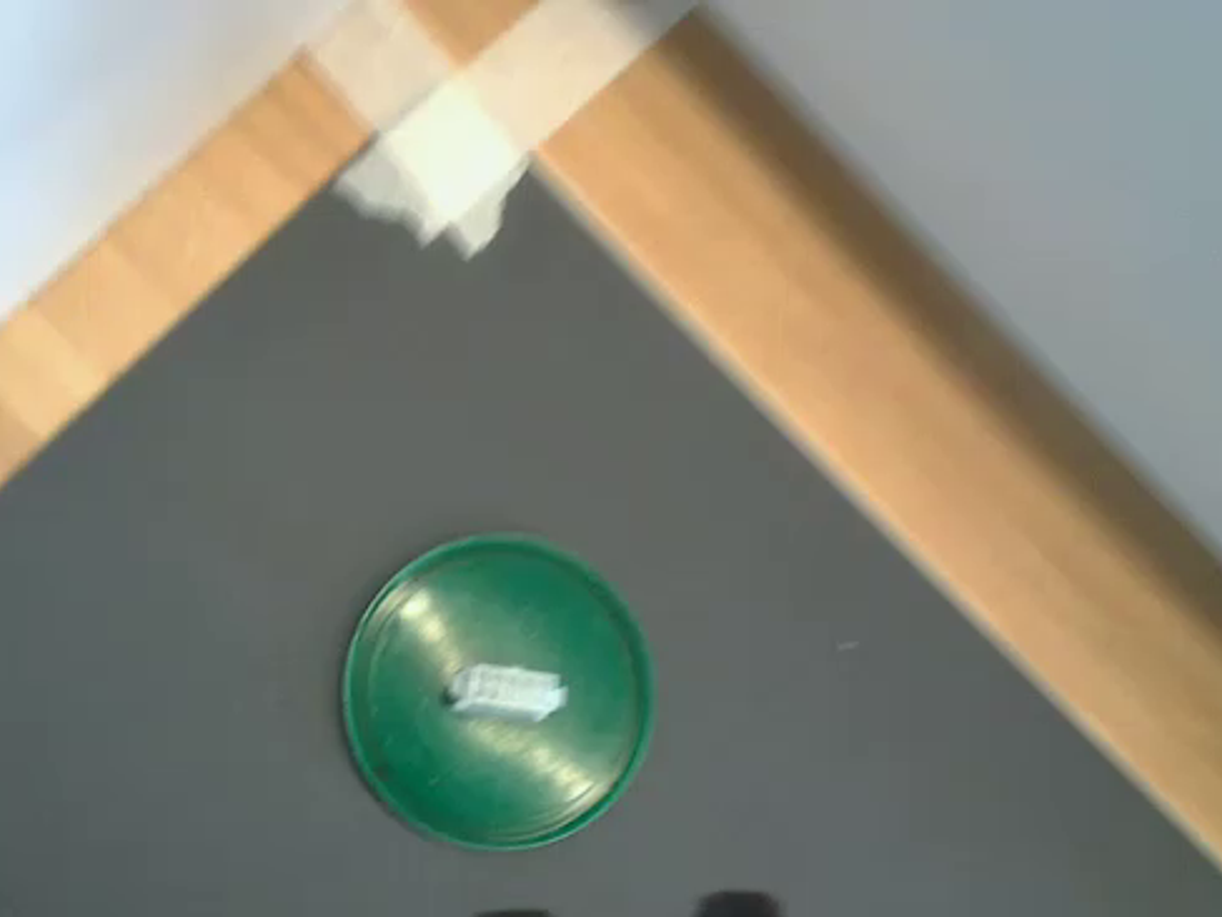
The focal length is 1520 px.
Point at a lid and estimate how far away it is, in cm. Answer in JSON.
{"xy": [401, 755], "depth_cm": 40.4}
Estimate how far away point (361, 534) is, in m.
0.410
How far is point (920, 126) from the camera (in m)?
0.411
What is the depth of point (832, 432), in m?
0.437
